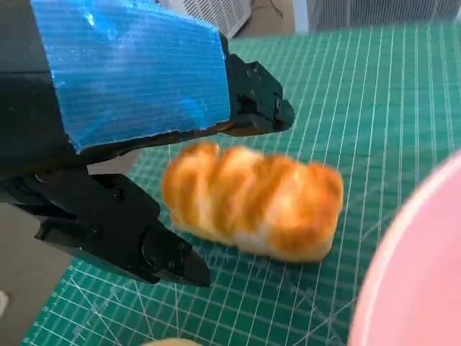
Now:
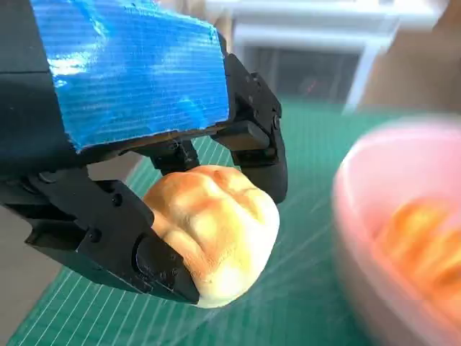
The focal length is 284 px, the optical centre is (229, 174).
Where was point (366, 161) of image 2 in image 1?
[453, 219]
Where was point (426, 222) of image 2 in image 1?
out of view
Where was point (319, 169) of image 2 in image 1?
[379, 161]
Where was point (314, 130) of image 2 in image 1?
[377, 84]
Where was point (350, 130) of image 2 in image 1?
[446, 73]
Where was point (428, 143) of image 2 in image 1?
out of view
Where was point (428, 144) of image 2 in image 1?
out of view
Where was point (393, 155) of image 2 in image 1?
out of view
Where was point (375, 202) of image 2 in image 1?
out of view
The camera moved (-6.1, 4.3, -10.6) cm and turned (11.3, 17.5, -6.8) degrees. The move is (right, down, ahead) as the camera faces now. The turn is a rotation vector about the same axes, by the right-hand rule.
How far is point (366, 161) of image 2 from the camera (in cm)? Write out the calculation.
Same point in image 1: (453, 219)
Lens distortion: small
Corrected for the turn = (453, 219) rotated by (-11.3, -17.5, 6.8) degrees = (336, 286)
Shift in y = 286 - 161 = 125 px
Pixels from centre = 286 - 174 = 112 px
Depth = (focal length * move down - pixels from centre * move ahead) / shift = (284 * 4.3 - 112 * (-10.6)) / 125 = (1221.2 - (-1187.2)) / 125 = 2408.4 / 125 = 19.3 cm
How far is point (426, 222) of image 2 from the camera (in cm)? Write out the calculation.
Same point in image 1: out of view, so can't triangulate
Depth by eye ≈ 18.2 cm
